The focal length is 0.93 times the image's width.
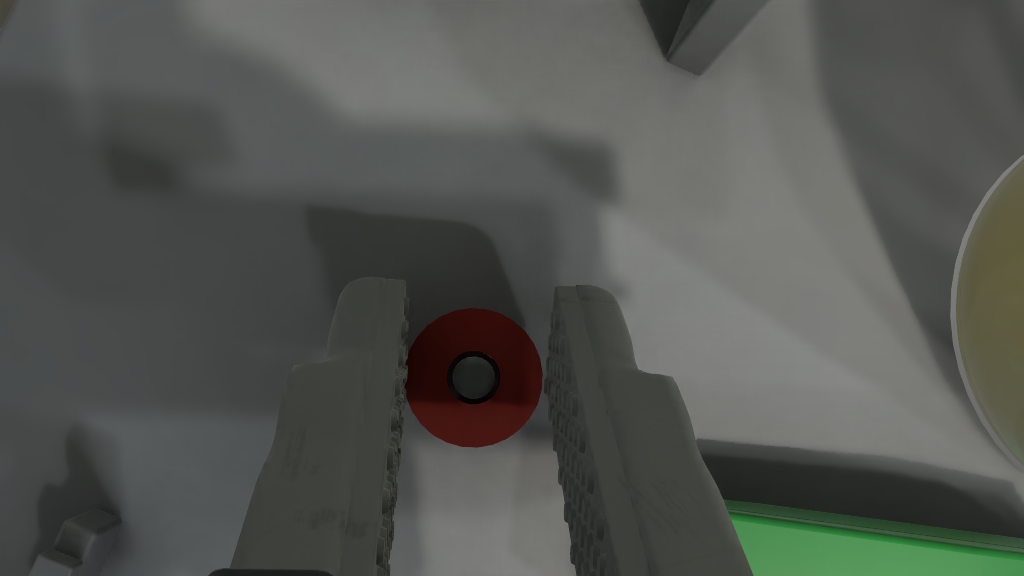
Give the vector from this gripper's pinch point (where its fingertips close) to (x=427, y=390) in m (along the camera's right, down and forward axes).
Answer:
(-0.008, 0.010, -0.002)

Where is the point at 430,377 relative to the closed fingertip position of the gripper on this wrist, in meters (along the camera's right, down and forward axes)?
(-0.008, 0.007, -0.001)

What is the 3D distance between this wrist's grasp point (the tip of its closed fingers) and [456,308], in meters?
0.016

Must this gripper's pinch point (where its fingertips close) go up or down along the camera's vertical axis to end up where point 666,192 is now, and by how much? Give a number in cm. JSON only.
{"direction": "up", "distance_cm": 2.6}

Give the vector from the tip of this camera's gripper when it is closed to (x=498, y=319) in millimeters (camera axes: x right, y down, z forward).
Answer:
(4, -2, 0)

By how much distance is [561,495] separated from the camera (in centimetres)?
17.7

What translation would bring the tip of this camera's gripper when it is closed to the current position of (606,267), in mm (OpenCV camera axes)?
(24, -12, 18)

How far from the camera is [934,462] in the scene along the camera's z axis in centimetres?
18.3

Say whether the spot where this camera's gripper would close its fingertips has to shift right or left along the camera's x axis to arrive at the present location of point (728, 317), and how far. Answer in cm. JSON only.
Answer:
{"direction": "right", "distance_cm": 4.7}

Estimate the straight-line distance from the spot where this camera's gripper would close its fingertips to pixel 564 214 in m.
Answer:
0.032

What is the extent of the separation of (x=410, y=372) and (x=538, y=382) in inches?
0.86

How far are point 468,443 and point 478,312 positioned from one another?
0.073ft

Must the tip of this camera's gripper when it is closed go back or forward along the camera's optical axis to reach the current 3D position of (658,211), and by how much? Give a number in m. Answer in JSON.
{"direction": "forward", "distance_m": 0.019}

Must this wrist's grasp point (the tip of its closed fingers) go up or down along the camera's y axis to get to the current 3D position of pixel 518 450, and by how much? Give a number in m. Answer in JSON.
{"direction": "down", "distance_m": 0.022}

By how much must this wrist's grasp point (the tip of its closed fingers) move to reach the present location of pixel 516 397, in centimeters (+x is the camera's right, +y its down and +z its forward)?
(0.7, 1.1, -0.1)

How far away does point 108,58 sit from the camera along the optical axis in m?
0.177

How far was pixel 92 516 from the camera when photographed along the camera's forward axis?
164 millimetres

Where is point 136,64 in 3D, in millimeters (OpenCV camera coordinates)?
(-69, -41, 177)

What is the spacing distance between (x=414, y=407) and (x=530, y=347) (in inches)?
0.87

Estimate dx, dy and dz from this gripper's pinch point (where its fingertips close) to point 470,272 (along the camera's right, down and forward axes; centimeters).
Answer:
(-0.2, -1.1, 1.5)
